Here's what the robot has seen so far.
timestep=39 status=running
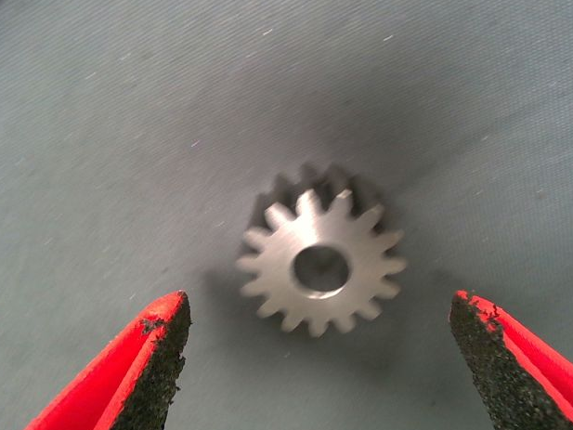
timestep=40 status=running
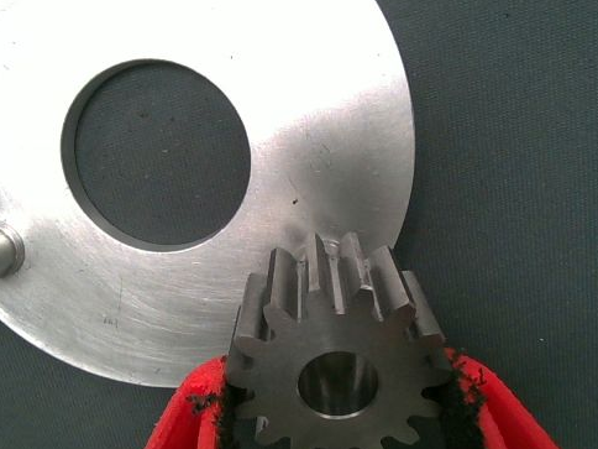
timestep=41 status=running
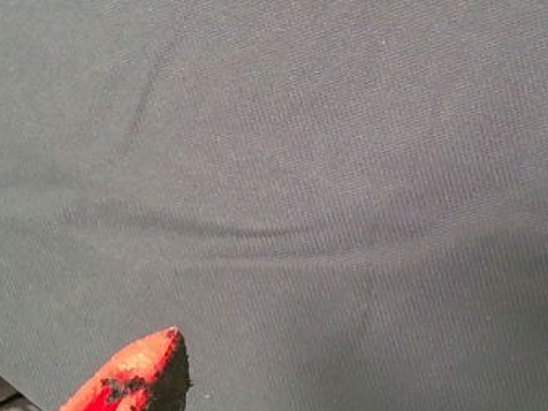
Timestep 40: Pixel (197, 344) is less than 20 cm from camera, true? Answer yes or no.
yes
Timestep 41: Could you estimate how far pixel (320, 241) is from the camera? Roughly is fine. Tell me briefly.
Around 16 cm.
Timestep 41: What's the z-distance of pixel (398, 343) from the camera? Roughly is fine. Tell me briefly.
16 cm from the camera.
